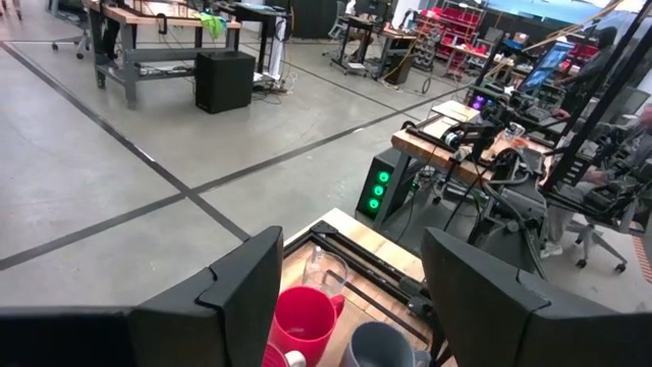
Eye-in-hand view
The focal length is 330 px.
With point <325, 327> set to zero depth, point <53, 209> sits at 1.5 m.
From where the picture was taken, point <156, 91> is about 3.7 m away.
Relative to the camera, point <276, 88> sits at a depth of 4.7 m.
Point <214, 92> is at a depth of 3.4 m.
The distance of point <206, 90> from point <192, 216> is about 1.8 m.
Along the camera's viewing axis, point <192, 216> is 2.2 m out.
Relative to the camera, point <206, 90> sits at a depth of 3.5 m.
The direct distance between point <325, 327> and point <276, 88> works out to 4.5 m.
